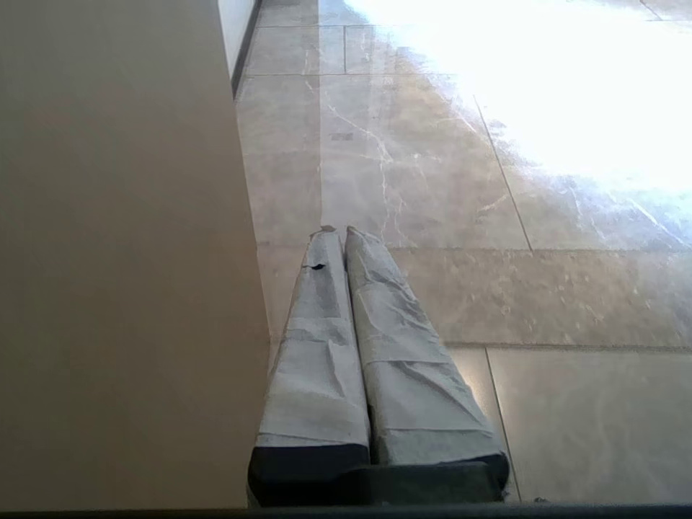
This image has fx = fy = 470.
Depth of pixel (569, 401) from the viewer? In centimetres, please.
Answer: Maybe 84.4 cm.
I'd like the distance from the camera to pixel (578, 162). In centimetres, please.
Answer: It's 131.5 cm away.
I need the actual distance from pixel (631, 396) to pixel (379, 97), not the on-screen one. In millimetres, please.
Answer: Around 1083 mm, point to point.
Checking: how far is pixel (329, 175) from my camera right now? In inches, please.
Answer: Somewhere near 49.3 in.
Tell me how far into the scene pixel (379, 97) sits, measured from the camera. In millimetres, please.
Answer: 1532 mm from the camera.
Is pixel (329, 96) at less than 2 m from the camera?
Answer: yes
